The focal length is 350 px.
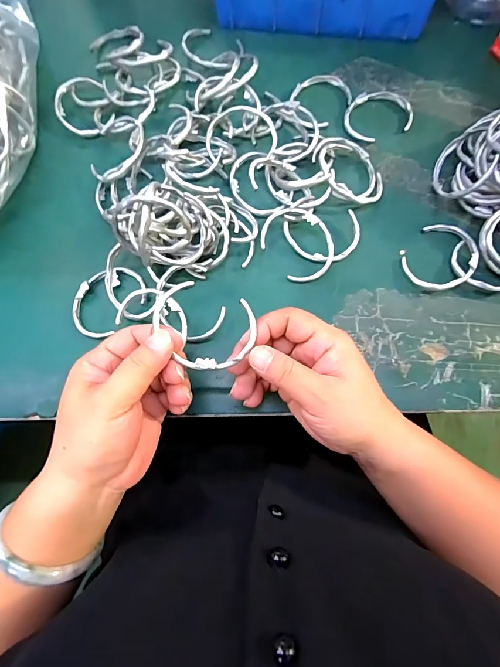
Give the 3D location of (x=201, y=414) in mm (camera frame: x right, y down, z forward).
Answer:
(-39, 65, 285)

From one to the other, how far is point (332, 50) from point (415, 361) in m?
0.341

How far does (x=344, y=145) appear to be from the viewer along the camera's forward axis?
13.00 inches

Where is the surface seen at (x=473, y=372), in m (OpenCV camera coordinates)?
(0.181, 0.032, 0.285)

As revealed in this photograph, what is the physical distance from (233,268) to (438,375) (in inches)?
7.65

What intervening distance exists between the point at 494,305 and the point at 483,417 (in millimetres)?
835

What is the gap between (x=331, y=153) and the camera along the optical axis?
1.077 feet

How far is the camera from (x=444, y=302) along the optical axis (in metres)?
0.300

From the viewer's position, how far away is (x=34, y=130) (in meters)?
0.357

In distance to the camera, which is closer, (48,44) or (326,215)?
(326,215)

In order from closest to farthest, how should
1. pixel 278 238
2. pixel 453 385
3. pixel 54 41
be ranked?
1. pixel 453 385
2. pixel 278 238
3. pixel 54 41

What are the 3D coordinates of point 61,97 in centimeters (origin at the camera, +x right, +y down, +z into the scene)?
(-19.5, -24.4, 36.5)

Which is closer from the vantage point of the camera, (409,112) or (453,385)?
(453,385)

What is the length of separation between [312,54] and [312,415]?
1.262 ft

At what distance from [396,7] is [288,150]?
18.7 cm

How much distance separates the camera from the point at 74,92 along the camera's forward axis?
0.368 m

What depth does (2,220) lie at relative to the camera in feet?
1.095

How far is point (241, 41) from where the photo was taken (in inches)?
15.02

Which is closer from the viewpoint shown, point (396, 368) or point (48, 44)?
point (396, 368)

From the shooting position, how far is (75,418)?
0.677 feet

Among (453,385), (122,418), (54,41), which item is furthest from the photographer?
(54,41)

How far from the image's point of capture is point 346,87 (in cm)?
35.9

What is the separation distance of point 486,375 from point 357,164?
0.223m
